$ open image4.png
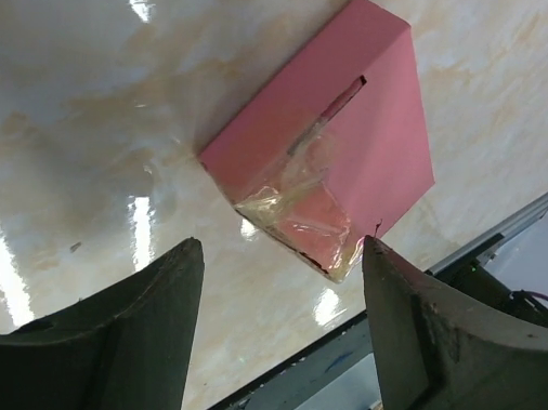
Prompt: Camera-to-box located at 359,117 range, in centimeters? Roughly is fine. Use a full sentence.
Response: The box located at 359,117 lies at roughly 15 cm from the camera.

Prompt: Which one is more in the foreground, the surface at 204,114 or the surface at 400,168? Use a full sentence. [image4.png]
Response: When the surface at 204,114 and the surface at 400,168 are compared by distance to the camera, the closer is the surface at 204,114.

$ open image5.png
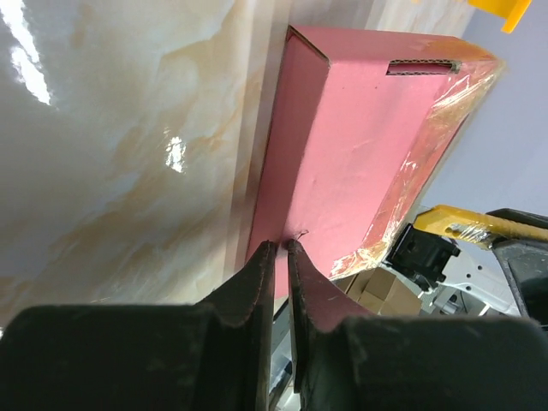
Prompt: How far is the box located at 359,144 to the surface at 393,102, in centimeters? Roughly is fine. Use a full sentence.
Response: In the real scene, the box located at 359,144 and the surface at 393,102 are separated by 2 cm, point to point.

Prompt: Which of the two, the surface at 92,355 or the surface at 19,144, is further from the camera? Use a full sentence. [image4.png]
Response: When the surface at 92,355 and the surface at 19,144 are compared by camera distance, the farther is the surface at 19,144.

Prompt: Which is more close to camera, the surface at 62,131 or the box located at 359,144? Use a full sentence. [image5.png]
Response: Between the surface at 62,131 and the box located at 359,144, the one closer to the camera is the surface at 62,131.

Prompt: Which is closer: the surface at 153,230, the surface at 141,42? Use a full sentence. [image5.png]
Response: The nearer to the camera, of the surface at 153,230 and the surface at 141,42, is the surface at 141,42.

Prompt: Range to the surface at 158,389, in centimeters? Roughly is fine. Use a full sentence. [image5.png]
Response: Seen from the camera, the surface at 158,389 lies at a depth of 3 cm.

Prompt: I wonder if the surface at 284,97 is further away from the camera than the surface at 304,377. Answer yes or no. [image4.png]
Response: no

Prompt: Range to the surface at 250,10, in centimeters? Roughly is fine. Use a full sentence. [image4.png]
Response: The depth of the surface at 250,10 is 12 cm.

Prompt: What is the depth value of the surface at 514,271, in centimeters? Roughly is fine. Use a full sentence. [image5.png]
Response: The camera is separated from the surface at 514,271 by 20 cm.

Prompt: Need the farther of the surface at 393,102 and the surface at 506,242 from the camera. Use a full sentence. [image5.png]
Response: Between the surface at 393,102 and the surface at 506,242, the object deeper in the scene is the surface at 506,242.

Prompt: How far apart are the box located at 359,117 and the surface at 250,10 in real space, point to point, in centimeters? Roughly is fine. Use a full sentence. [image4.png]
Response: A straight line from the box located at 359,117 to the surface at 250,10 would be 5 cm long.

